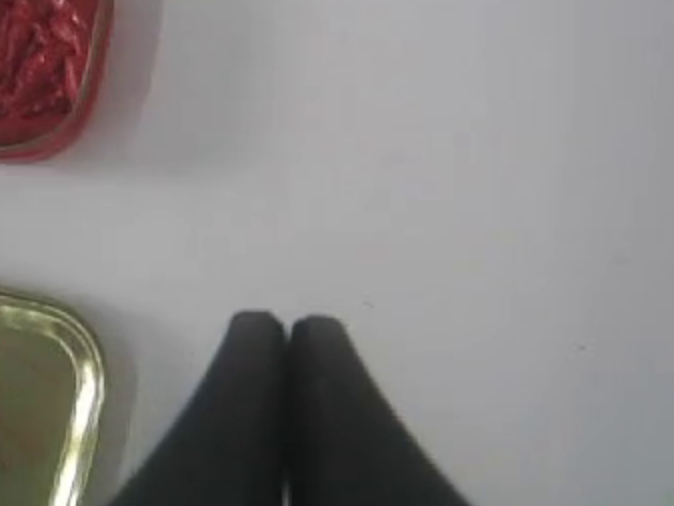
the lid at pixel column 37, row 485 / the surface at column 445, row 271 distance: 5.5 in
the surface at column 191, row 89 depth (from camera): 12.7 in
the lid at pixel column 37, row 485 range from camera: 11.6 in
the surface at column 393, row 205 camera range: 12.6 in
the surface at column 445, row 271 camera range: 12.5 in
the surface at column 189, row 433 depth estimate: 3.6 in
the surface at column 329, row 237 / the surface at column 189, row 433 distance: 9.0 in
